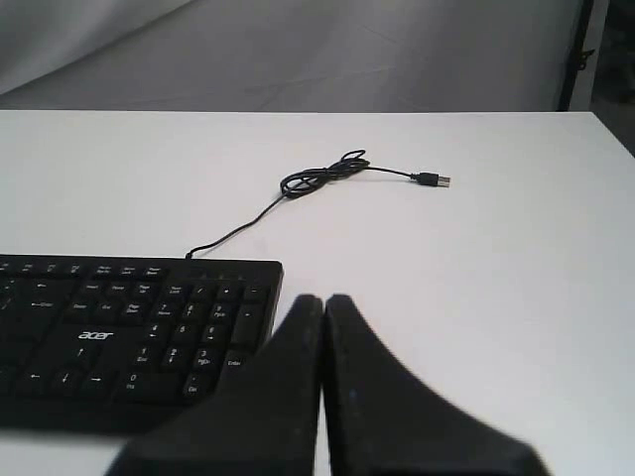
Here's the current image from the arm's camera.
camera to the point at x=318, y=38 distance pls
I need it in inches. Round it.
42 inches
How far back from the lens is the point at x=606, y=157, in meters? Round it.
0.54 meters
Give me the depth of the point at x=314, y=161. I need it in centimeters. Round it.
56 centimeters
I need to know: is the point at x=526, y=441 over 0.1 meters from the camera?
yes
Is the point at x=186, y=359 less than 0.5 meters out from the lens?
yes
